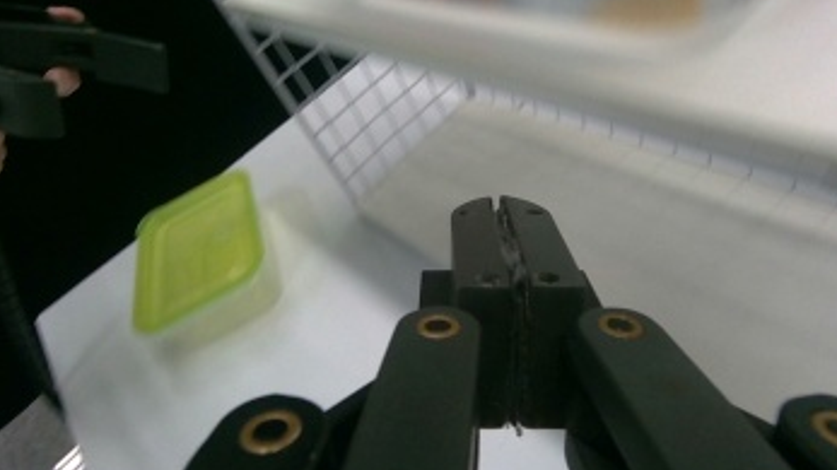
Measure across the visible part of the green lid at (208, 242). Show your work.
Real span ≈ 10.8 cm
Opposite edges: (135, 281), (257, 217)
Apparent span = √((257 − 135)² + (281 − 217)²) = 138 px
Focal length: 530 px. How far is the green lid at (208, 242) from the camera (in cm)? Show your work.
Distance = focal length × real span / apparent span = 530 × 10.8 / 138 = 41.5 cm
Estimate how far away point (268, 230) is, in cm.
48.5
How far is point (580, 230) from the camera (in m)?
0.352
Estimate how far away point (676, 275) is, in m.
0.307
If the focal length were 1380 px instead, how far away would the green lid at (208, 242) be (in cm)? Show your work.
Distance = focal length × real span / apparent span = 1380 × 10.8 / 138 = 108.0 cm
